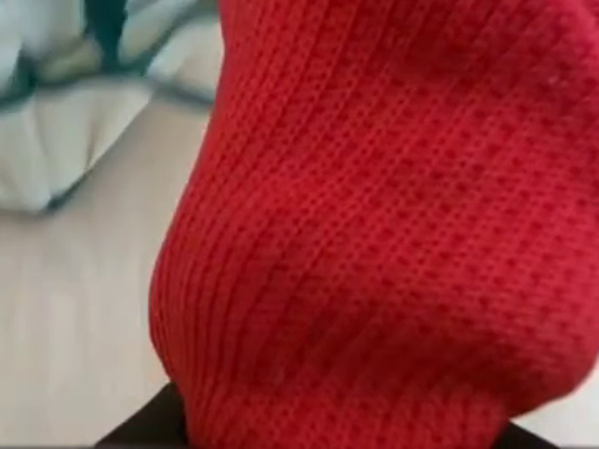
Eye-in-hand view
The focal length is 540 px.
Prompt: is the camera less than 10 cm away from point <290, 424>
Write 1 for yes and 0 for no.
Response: 1

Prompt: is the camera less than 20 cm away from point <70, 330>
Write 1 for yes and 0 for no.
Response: 0

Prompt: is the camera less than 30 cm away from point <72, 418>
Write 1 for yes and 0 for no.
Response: 1

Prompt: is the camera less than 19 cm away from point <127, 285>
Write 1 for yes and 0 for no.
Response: 0

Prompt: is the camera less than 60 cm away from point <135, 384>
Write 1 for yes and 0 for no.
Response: 1

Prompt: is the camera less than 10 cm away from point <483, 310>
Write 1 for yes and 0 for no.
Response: 1

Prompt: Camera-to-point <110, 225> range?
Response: 26.1 cm

